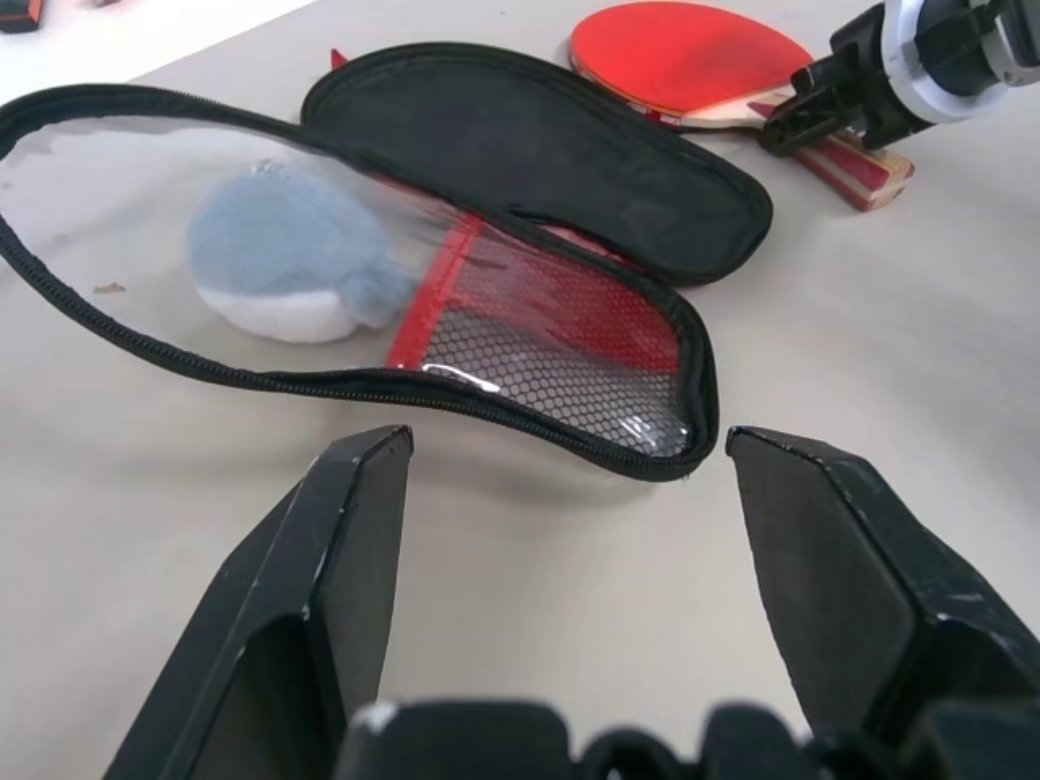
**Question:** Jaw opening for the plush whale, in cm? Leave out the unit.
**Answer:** 8.0

